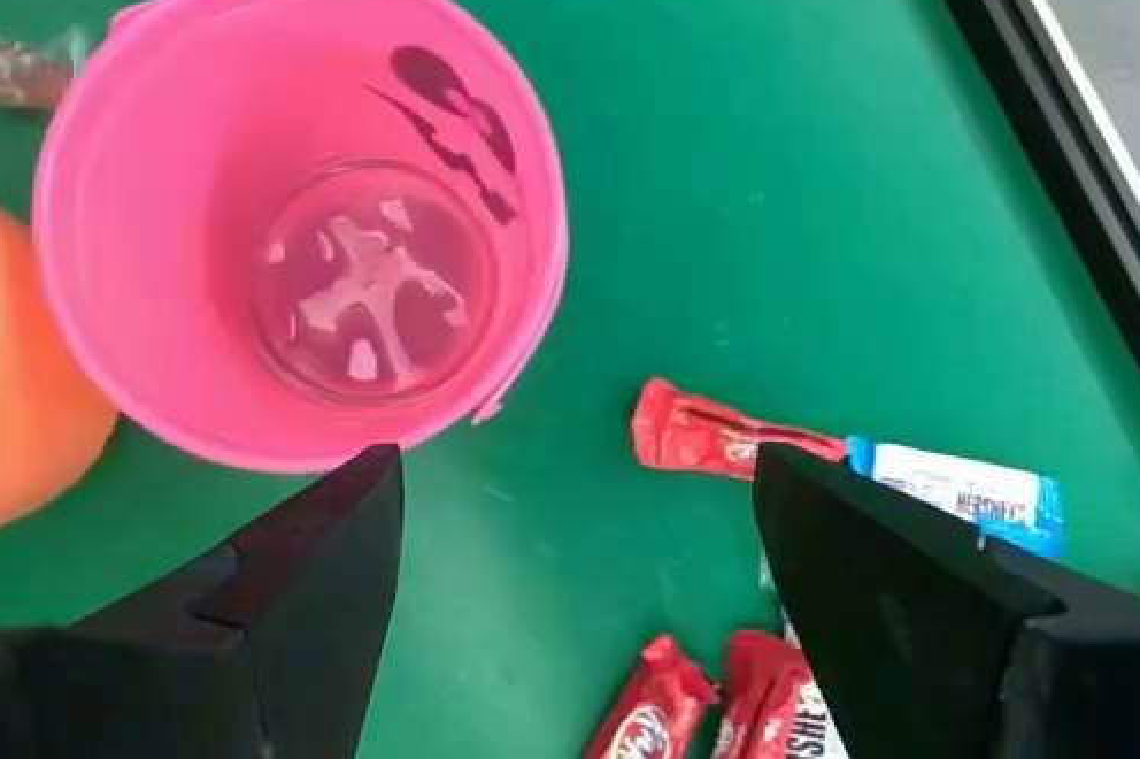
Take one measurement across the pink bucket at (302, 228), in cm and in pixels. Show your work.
True size ~ 14.4 cm
Edge pixels: (44, 281), (552, 143)
Size in the image = sqrt((552 - 44)**2 + (281 - 143)**2) = 526 px
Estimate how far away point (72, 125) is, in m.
0.21
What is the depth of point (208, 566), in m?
0.07
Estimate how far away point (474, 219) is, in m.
0.32
